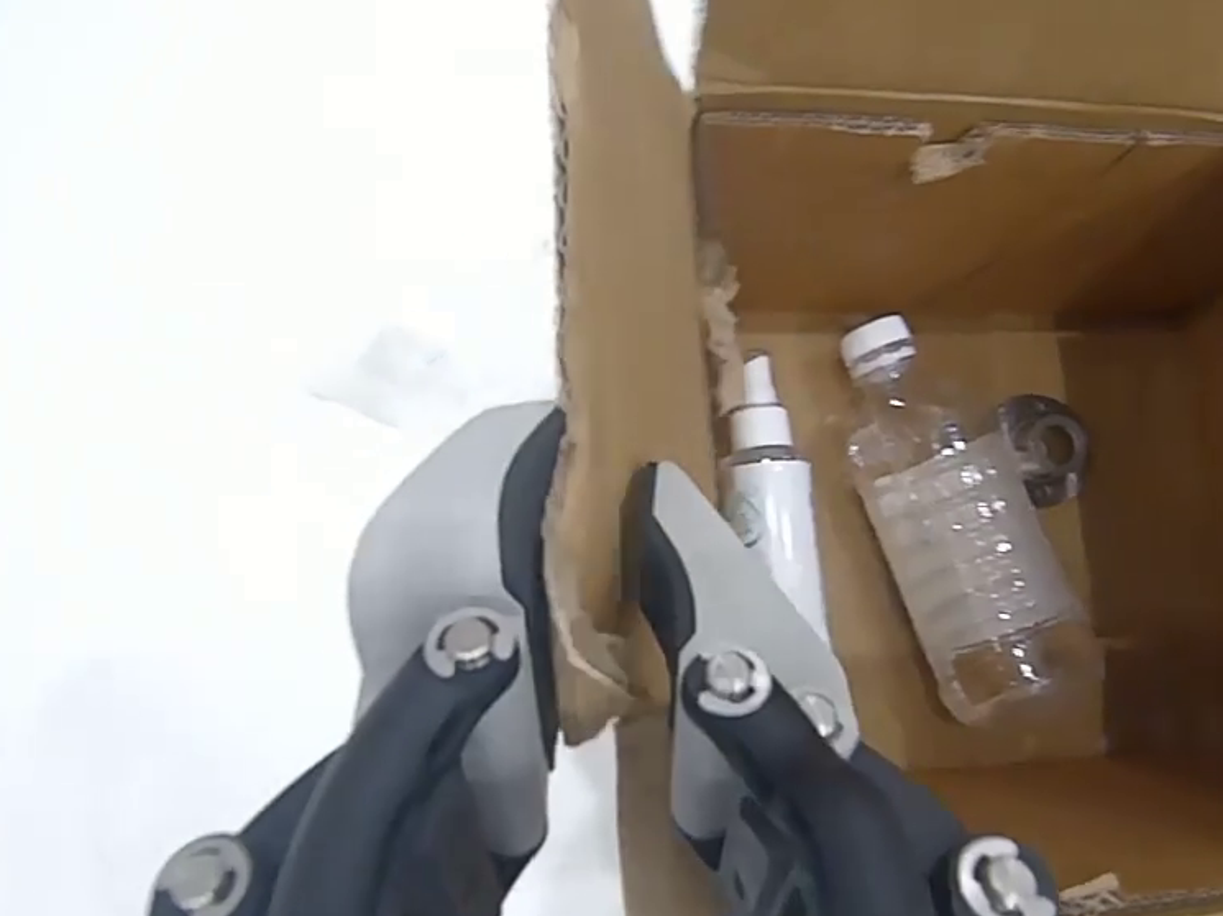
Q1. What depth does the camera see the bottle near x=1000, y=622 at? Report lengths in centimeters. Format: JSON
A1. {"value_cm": 32.2}

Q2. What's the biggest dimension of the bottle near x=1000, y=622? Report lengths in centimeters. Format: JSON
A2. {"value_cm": 21.9}

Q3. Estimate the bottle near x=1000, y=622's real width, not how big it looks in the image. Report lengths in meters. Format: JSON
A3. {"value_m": 0.064}

